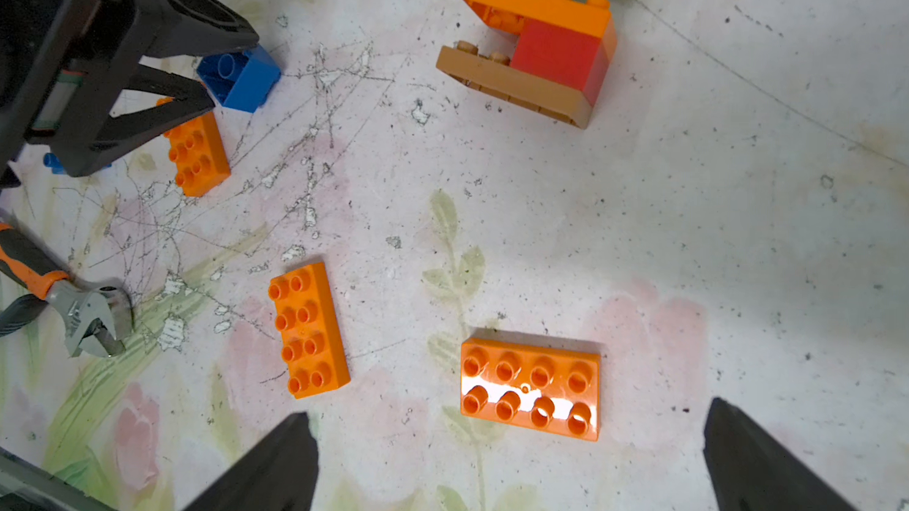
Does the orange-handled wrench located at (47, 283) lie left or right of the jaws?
left
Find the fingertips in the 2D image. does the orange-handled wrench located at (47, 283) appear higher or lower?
higher
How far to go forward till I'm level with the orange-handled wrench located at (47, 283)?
179 millimetres
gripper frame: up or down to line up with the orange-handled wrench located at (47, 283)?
down
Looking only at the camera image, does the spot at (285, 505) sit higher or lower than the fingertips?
lower
